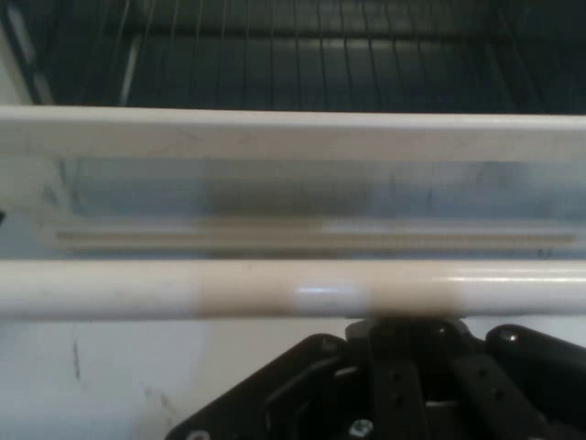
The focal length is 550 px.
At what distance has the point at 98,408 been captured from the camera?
355mm

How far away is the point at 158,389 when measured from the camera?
1.197ft

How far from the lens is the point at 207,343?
1.263 feet

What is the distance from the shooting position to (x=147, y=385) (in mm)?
366

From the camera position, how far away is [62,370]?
1.206ft

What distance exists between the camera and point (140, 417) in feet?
1.16

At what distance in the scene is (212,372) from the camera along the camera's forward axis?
1.225ft

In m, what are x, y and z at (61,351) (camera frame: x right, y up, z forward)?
(-0.156, -0.089, 0.375)

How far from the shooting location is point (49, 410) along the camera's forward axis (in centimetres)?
35.2

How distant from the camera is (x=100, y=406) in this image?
356 mm
